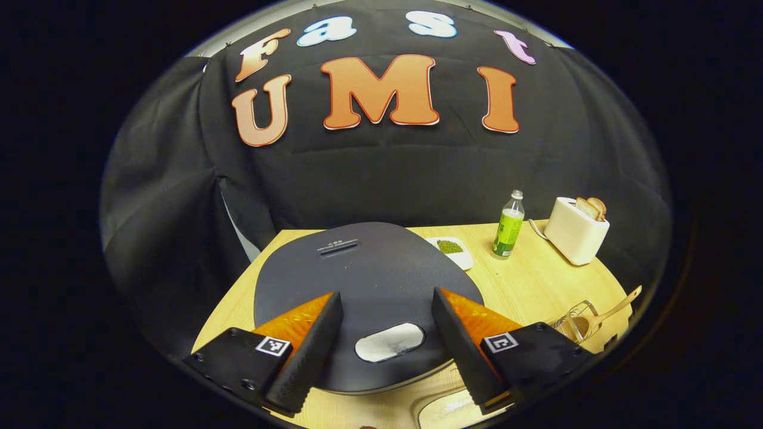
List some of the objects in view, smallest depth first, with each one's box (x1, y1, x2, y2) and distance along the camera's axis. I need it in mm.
white oval object: [355, 322, 424, 363], 119 mm
dark gray board: [254, 222, 483, 393], 187 mm
green plastic bottle: [492, 190, 525, 257], 375 mm
orange letter: [321, 55, 439, 130], 421 mm
white plate: [425, 237, 474, 271], 442 mm
green food: [437, 240, 464, 254], 502 mm
orange letter: [231, 74, 291, 147], 555 mm

